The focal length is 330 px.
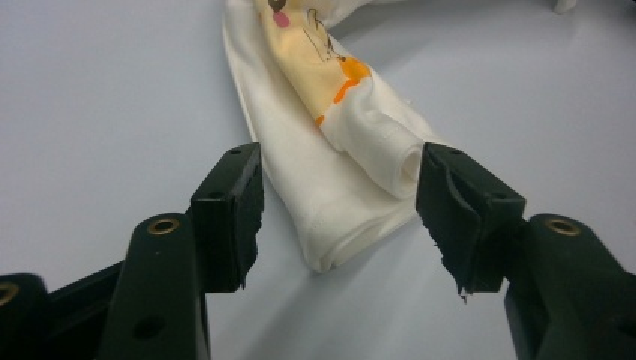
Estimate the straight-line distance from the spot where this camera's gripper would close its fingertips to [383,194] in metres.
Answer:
0.049

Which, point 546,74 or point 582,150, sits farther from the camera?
point 546,74

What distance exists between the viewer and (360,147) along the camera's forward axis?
142 millimetres

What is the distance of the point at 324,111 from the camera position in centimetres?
15.9

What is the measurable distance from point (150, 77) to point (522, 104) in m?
0.248

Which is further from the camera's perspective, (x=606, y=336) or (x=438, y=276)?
(x=438, y=276)

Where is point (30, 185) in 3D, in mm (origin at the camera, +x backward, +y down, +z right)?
(-147, 2, -130)

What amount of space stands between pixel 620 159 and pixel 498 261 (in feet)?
0.696

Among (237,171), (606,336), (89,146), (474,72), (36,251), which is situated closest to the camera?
(606,336)

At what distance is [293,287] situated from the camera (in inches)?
5.42

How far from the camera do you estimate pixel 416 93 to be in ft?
0.712

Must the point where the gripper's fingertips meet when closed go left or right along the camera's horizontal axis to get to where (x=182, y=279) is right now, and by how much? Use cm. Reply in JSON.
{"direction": "left", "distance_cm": 2.9}

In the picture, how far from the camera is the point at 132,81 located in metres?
0.191

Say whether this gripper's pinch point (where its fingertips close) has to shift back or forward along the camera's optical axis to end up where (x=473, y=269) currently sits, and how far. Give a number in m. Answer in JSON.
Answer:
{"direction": "back", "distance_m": 0.031}

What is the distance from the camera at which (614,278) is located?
0.190ft

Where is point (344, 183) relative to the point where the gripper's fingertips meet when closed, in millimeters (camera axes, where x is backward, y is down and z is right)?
(-39, 6, 7)

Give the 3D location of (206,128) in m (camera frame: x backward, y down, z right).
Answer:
(-0.179, -0.029, -0.062)

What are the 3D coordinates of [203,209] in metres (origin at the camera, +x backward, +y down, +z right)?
(-0.074, 0.007, -0.026)

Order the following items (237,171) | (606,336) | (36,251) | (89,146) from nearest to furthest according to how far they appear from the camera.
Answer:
(606,336) → (237,171) → (36,251) → (89,146)

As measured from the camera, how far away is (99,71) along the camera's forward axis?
192 mm

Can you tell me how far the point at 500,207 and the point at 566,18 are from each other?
351mm

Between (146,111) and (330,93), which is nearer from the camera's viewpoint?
(330,93)

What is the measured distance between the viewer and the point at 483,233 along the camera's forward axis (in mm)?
74

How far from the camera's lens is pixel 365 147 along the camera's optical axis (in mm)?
139

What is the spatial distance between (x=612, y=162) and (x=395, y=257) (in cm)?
17.4

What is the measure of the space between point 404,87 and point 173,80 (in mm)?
147

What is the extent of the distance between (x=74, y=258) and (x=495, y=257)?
0.499ft
